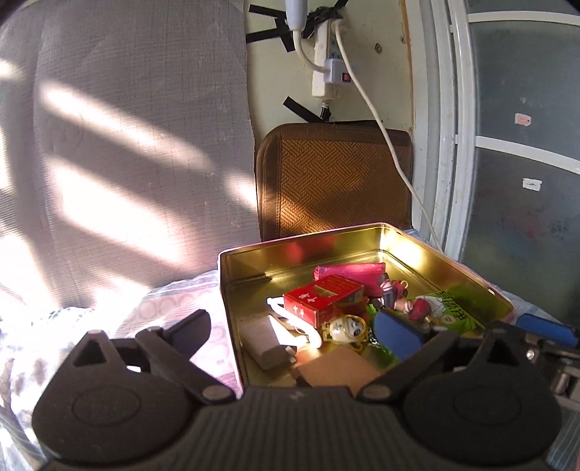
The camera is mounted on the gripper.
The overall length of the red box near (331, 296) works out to 92 mm.
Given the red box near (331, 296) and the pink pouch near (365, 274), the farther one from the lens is the pink pouch.
